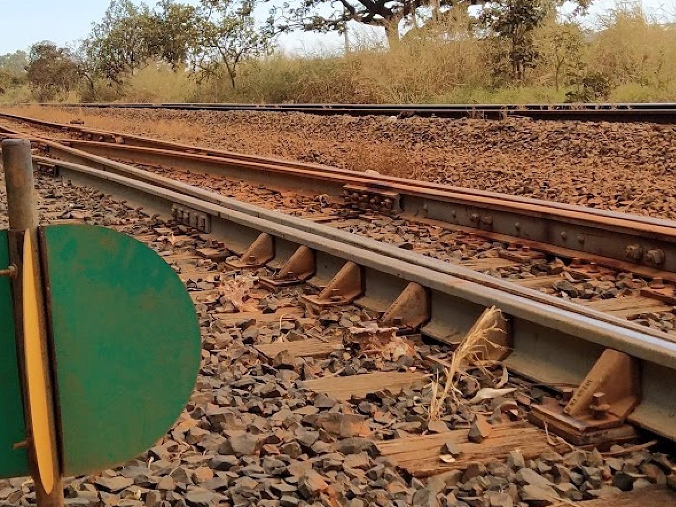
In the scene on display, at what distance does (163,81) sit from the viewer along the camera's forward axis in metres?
35.7

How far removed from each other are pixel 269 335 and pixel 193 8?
3336 cm

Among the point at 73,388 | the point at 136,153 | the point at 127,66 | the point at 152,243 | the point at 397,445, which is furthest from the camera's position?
the point at 127,66

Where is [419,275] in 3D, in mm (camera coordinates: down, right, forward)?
(84, 318, 3895)

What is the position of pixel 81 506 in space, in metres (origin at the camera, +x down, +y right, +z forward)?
(0.58, -0.59, 2.25)

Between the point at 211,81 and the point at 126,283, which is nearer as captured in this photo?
the point at 126,283

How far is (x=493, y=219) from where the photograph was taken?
18.5 feet

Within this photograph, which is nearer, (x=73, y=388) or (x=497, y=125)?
(x=73, y=388)

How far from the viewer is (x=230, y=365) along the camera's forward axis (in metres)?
3.46

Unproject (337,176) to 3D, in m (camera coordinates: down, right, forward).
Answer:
(-0.56, -0.01, 7.25)

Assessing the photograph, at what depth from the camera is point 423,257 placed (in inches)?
174

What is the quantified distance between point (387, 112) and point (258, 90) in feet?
41.6

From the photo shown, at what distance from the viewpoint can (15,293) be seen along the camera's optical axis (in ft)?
5.40

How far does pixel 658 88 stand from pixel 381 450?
1373 cm

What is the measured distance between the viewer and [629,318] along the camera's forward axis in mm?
3797

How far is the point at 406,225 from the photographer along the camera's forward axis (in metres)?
6.05

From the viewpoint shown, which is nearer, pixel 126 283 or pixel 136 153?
pixel 126 283

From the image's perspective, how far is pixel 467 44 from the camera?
19.3 m

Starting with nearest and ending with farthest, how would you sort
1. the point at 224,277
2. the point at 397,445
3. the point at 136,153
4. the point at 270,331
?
the point at 397,445, the point at 270,331, the point at 224,277, the point at 136,153

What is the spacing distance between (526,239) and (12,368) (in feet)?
12.9

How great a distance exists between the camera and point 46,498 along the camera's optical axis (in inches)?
68.0

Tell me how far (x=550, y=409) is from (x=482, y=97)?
15.0 meters

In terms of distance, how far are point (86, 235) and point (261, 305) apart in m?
2.64
